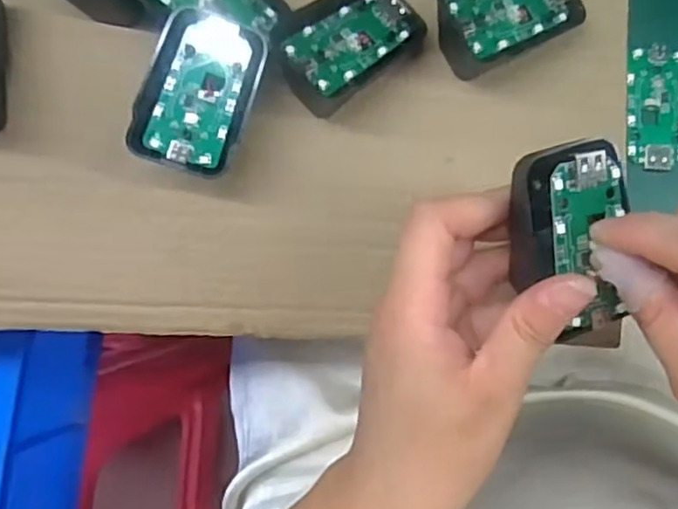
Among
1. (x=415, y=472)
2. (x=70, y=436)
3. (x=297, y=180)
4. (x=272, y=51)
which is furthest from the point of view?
(x=70, y=436)

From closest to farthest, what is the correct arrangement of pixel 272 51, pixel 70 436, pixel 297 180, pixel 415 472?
1. pixel 415 472
2. pixel 272 51
3. pixel 297 180
4. pixel 70 436

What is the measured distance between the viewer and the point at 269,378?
1.635ft

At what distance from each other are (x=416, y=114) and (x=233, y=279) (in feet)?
0.398

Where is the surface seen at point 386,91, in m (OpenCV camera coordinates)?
(0.024, -0.081, 0.338)

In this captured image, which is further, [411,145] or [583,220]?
[411,145]

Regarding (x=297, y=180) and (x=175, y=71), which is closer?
(x=175, y=71)

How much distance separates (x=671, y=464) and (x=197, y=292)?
258mm

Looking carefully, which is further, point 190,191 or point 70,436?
point 70,436

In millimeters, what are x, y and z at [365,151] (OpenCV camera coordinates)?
(13, -51, 340)

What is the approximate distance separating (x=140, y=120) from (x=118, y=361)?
588mm

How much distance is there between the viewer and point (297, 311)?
35.0 cm

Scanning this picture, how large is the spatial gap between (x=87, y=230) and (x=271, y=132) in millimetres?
103

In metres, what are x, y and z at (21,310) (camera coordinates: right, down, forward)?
(-0.154, 0.027, 0.370)

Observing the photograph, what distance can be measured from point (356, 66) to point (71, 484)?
1.473 ft

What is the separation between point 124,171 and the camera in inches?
13.97

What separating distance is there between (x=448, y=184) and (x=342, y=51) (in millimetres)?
81

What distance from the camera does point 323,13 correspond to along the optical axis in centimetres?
32.0

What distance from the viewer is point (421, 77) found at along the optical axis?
1.107 ft

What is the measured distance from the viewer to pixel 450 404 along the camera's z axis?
22.0 cm

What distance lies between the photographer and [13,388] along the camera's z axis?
49.0cm

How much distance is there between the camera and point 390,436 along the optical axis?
0.228 meters

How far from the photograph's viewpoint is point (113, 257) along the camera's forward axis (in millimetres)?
359
